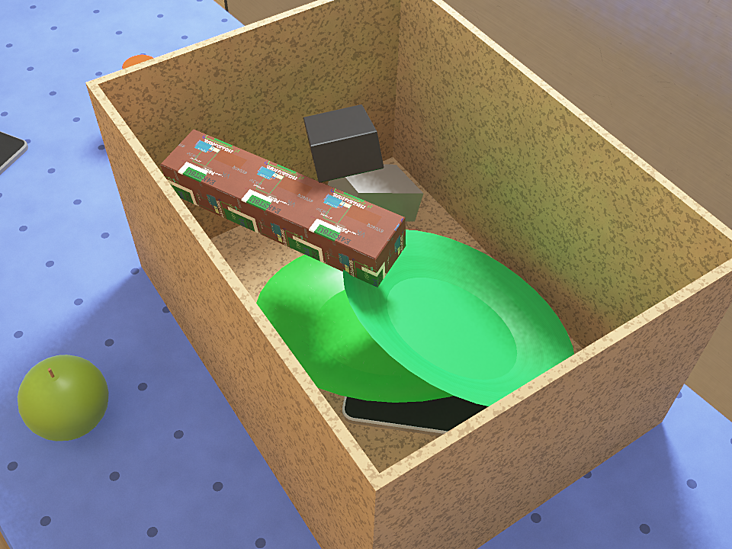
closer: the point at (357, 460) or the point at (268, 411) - The point at (357, 460).
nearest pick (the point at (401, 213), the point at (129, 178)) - The point at (129, 178).
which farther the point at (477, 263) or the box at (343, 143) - The point at (477, 263).
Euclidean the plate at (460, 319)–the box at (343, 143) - 169 mm.
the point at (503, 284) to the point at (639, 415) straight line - 155 mm.
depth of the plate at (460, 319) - 670 mm.
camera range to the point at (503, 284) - 717 mm.
